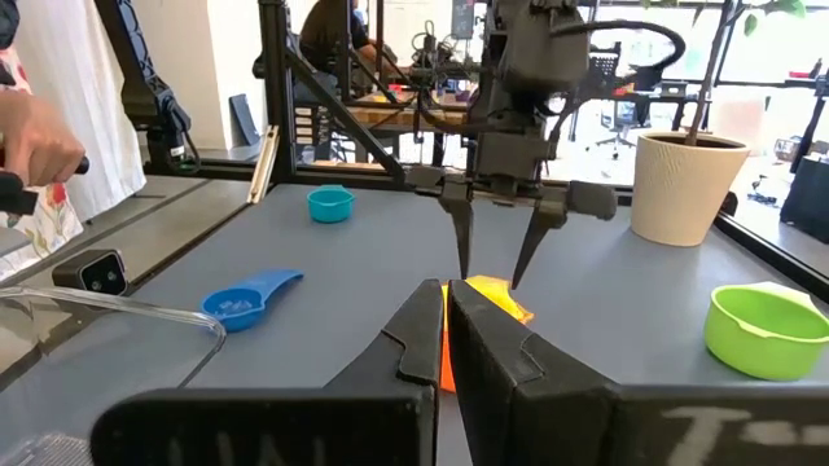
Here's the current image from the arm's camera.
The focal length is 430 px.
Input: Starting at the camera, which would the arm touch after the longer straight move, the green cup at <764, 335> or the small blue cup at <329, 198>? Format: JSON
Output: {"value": "the small blue cup"}
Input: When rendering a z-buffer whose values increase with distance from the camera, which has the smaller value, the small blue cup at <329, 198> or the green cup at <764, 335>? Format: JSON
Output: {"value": "the green cup"}
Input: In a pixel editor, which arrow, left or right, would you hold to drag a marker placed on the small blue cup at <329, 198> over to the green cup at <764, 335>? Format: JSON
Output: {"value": "right"}
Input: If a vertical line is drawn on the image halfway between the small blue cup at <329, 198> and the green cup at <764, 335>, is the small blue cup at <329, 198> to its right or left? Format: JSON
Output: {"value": "left"}
